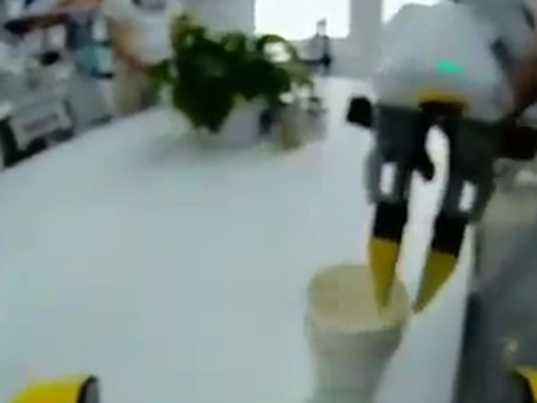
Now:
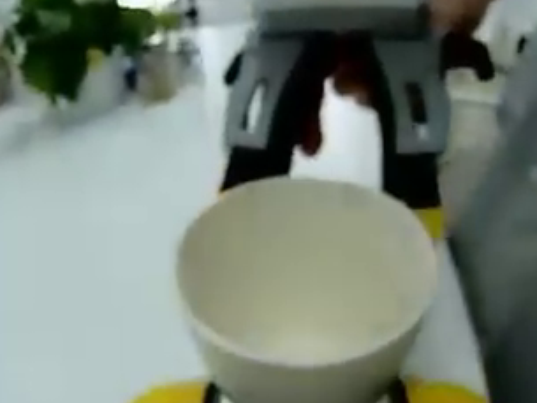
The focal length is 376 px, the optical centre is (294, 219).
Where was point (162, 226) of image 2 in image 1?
[273, 251]
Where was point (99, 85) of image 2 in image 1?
[238, 123]
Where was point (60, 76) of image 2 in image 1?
[207, 114]
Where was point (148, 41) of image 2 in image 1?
[284, 98]
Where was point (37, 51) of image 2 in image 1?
[191, 90]
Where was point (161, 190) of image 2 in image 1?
[276, 225]
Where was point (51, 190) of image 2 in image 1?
[190, 204]
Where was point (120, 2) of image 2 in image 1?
[264, 60]
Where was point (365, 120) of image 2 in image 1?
hidden
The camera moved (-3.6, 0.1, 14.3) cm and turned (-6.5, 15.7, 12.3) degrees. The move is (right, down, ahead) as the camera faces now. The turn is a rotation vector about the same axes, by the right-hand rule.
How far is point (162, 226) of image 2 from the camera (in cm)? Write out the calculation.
In image 1: (273, 251)
Lens distortion: too large to triangulate
Depth by eye ≈ 34.0 cm
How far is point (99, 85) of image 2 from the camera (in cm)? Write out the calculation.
In image 1: (238, 123)
Lens distortion: too large to triangulate
Depth by eye ≈ 62.7 cm
